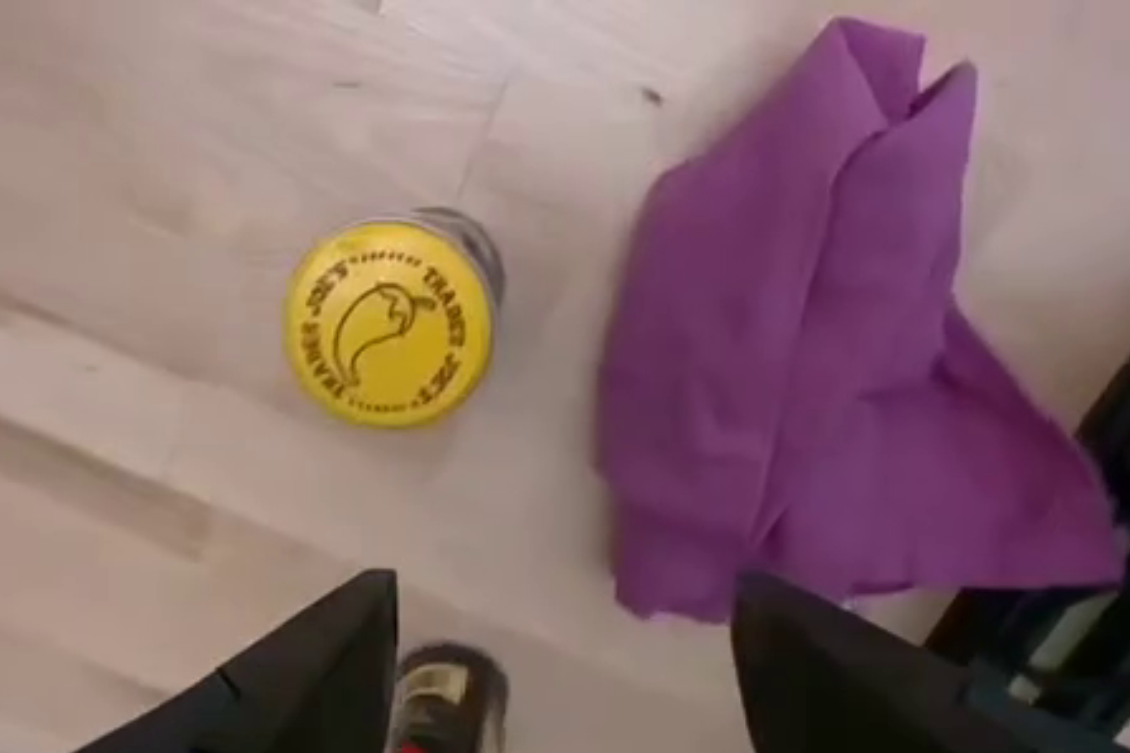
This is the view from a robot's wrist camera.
gripper aperture needed for the yellow-lidded jar seen at (400, 281) (cm)? Round it. 5
